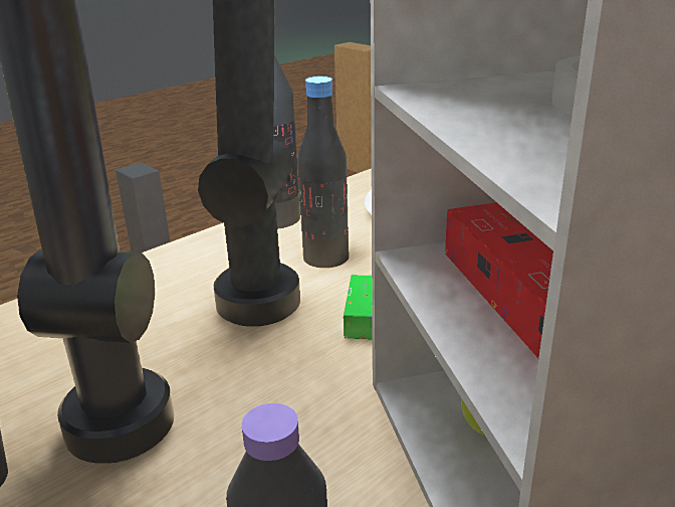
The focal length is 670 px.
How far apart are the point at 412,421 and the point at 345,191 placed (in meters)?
0.33

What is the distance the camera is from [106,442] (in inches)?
21.54

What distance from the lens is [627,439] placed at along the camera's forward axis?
330 mm

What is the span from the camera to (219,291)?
74.0cm

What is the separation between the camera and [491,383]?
0.41m

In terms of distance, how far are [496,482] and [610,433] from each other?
0.702 ft

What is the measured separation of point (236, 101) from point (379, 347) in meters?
0.27

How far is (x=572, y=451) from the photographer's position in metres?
0.32

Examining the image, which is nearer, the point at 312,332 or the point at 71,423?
the point at 71,423

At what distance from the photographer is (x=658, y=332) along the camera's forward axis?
0.989 feet

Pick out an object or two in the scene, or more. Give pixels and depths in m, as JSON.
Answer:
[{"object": "bottle", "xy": [322, 181], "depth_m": 0.795}]

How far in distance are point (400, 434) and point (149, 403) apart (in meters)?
0.22

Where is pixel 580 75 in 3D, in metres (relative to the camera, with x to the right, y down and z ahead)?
(0.089, -0.065, 0.242)

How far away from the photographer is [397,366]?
0.63 meters

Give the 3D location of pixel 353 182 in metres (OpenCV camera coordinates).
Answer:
(0.026, -0.118, 1.107)

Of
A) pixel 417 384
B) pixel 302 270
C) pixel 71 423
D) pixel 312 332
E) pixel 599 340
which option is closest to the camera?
pixel 599 340

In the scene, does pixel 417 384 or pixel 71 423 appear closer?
pixel 71 423

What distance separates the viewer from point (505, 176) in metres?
0.33
